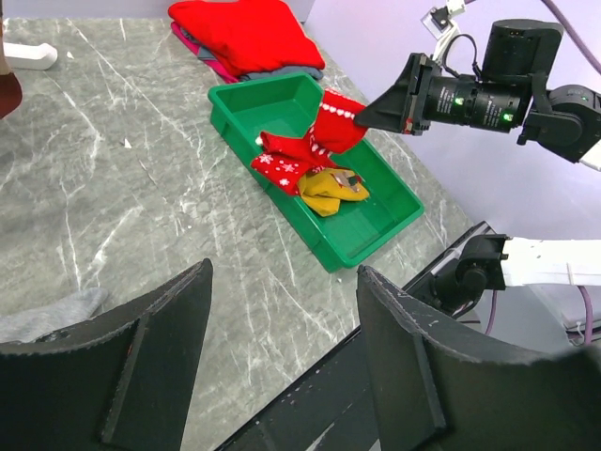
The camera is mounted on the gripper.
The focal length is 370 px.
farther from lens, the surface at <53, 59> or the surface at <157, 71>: surface at <157, 71>
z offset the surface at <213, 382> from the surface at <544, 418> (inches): 15.4
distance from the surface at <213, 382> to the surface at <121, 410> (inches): 15.4
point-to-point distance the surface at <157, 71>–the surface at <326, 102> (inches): 13.3
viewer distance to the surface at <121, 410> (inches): 3.0
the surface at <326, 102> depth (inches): 20.5
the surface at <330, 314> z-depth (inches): 21.6
